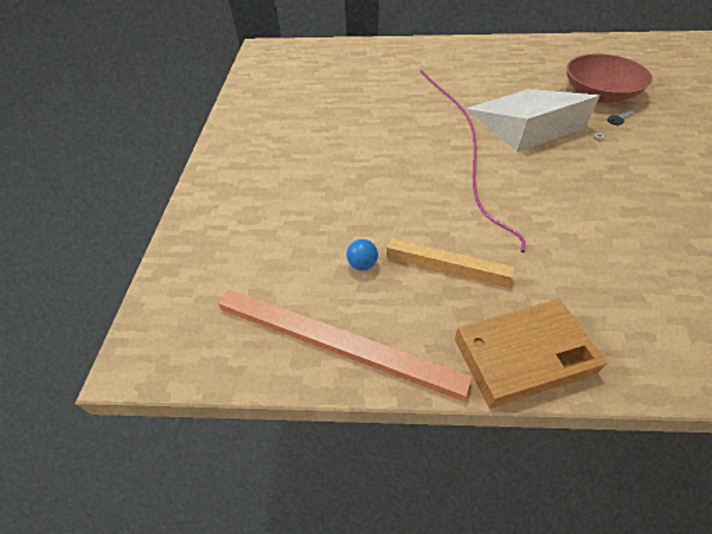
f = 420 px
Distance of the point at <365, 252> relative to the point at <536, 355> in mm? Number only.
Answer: 174
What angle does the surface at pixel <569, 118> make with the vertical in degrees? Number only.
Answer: 0
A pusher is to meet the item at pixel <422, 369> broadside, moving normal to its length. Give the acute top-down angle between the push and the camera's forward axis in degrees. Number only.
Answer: 23
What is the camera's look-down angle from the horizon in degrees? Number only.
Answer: 51
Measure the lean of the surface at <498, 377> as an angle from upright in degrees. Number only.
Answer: 90
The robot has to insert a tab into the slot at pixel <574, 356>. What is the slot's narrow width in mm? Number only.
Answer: 13
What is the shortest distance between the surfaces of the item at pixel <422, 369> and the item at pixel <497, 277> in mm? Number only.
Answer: 101
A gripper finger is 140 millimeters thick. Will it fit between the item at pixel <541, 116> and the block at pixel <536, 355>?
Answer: Yes.
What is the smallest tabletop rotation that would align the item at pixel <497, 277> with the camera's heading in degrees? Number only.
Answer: 68
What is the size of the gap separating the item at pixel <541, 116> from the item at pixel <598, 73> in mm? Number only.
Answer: 28
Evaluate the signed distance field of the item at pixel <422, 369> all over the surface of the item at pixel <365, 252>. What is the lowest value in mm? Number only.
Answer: 68
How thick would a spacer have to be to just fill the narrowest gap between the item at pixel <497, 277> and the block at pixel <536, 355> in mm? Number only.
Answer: 36
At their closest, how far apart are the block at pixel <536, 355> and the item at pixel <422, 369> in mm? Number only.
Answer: 5
